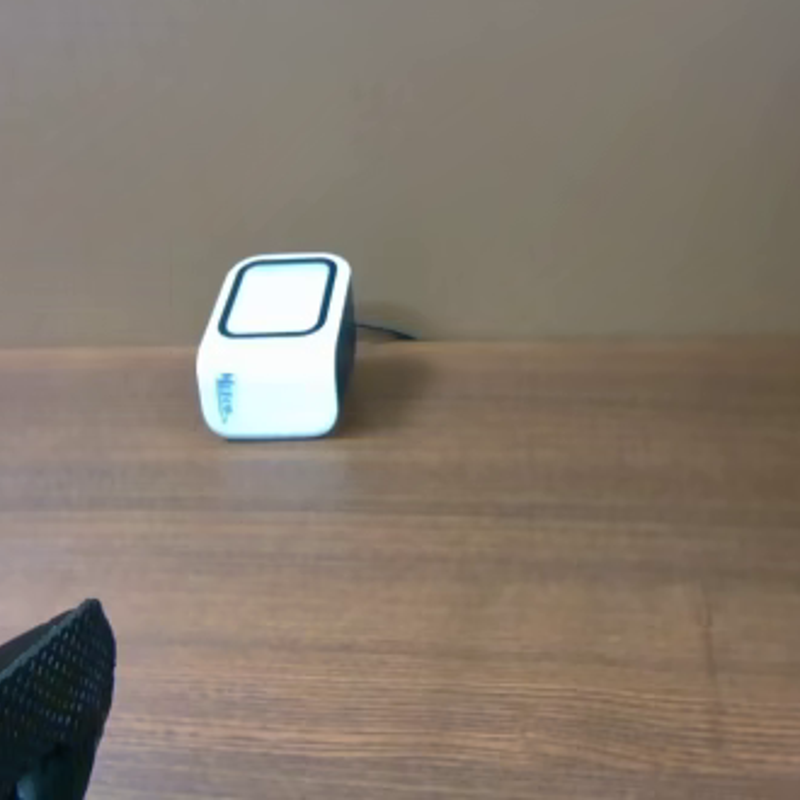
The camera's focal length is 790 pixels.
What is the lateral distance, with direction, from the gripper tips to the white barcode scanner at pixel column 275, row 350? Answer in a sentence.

The side-to-side move that centers the gripper on the white barcode scanner at pixel column 275, row 350 is 139 millimetres to the left.

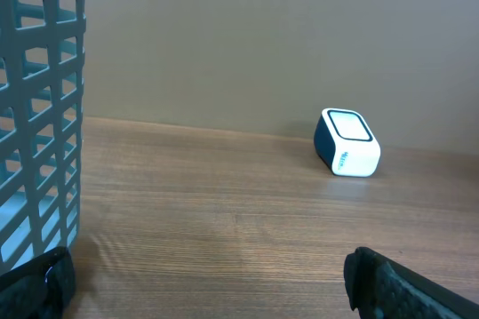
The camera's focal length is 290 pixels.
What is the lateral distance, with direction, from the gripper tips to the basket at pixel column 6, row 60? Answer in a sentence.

The side-to-side move that centers the gripper on the basket at pixel column 6, row 60 is 88 millimetres to the left.

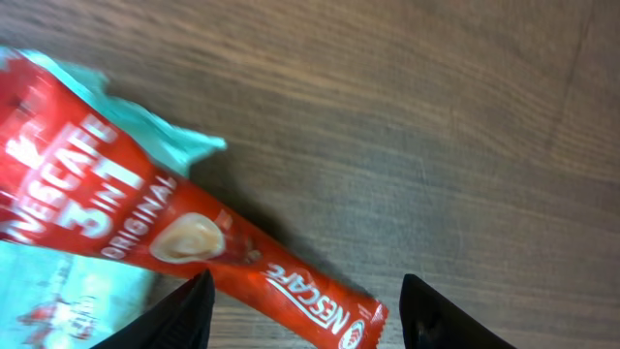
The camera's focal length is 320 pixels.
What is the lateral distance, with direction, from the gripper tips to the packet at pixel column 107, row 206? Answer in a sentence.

The side-to-side move that centers the gripper on the packet at pixel column 107, row 206 is 44 millimetres to the left.

